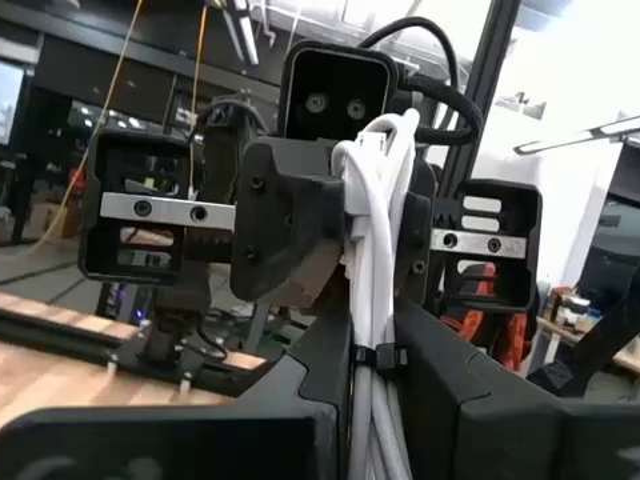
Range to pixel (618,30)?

About 285.5 cm from the camera.

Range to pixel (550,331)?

About 365.5 cm from the camera.

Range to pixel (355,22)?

About 409.5 cm from the camera.

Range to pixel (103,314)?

About 244.9 cm from the camera.

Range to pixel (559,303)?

About 374.8 cm from the camera.

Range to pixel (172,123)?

About 437.0 cm from the camera.

